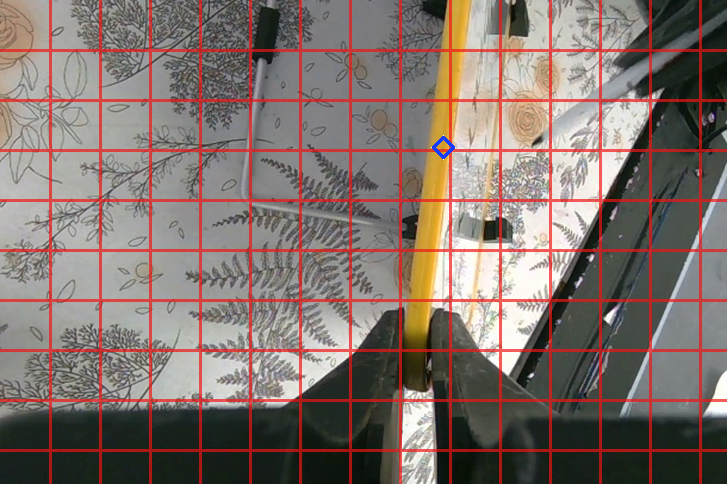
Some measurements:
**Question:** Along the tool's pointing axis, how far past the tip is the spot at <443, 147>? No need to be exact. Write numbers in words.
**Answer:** Two centimetres.

